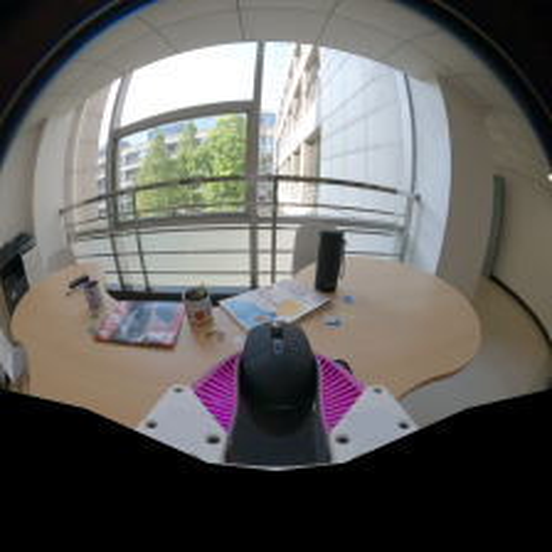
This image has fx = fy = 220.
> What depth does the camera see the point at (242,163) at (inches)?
Depth: 64.4 in.
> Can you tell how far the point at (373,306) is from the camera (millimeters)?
Somewhere near 636 mm.
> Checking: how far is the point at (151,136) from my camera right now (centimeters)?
Depth: 145.1 cm.
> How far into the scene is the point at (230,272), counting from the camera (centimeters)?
The point at (230,272) sits about 195.1 cm away.
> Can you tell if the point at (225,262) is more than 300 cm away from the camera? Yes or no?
no
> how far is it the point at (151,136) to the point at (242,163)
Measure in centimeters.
The distance is about 99.3 cm.
